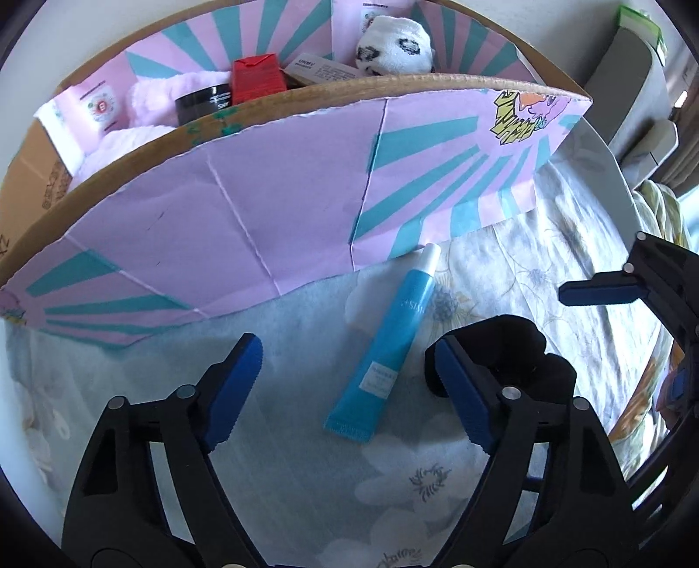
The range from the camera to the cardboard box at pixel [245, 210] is 83 mm.
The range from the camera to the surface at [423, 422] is 126 mm.
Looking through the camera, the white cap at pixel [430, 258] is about 146 mm away.
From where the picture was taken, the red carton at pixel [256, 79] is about 130 mm away.
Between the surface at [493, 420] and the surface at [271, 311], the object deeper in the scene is the surface at [271, 311].
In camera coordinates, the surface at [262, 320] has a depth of 136 mm.
